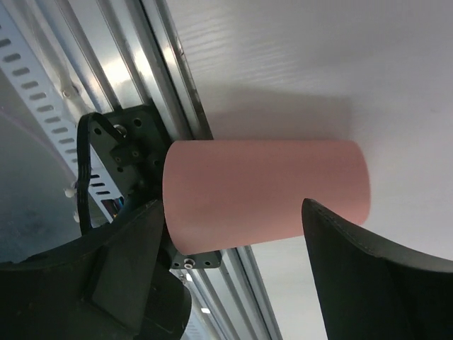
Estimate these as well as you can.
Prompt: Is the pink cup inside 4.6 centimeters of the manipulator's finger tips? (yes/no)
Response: Yes

